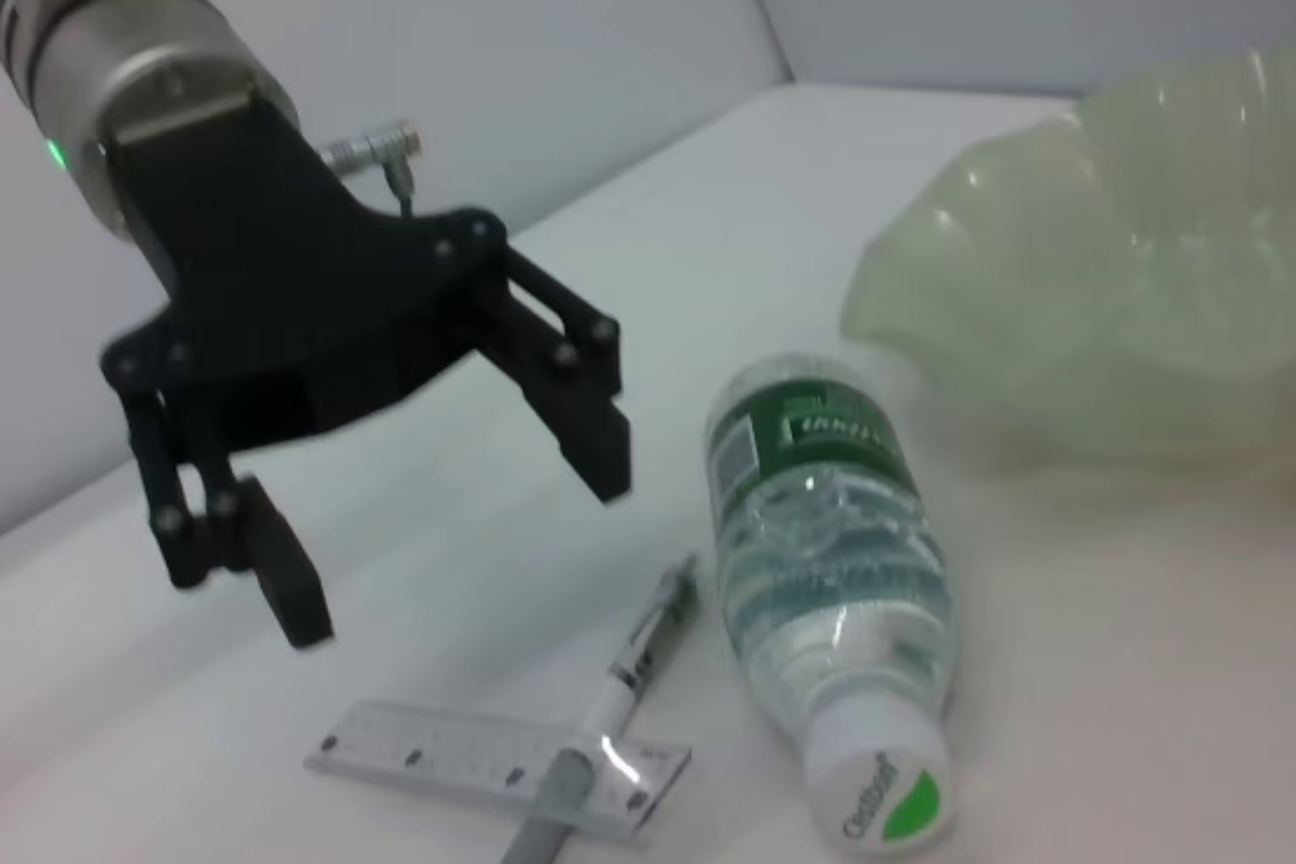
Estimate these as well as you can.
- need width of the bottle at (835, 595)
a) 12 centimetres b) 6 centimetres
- b)
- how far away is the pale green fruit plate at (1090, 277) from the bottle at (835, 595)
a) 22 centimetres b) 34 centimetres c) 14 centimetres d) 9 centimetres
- a)
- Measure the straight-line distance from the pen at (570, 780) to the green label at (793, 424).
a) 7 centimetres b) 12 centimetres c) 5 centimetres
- b)
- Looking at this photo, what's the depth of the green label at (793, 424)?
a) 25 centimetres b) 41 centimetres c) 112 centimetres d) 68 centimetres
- b)
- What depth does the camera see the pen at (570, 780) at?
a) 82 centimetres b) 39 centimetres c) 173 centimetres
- b)
